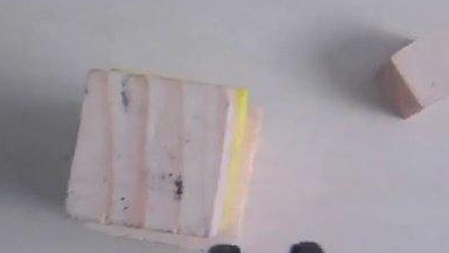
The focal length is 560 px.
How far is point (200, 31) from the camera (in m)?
0.39
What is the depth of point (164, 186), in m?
0.18
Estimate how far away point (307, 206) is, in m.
0.37
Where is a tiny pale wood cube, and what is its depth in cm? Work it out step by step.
Location: (430, 67)
Opposite edges: (407, 45), (441, 98)
Apparent span = √((441 − 407)² + (98 − 45)²) = 63 px
True span ≈ 3.9 cm
Depth = focal length × true span ÷ apparent span = 560 × 3.9 ÷ 63 = 34.7 cm
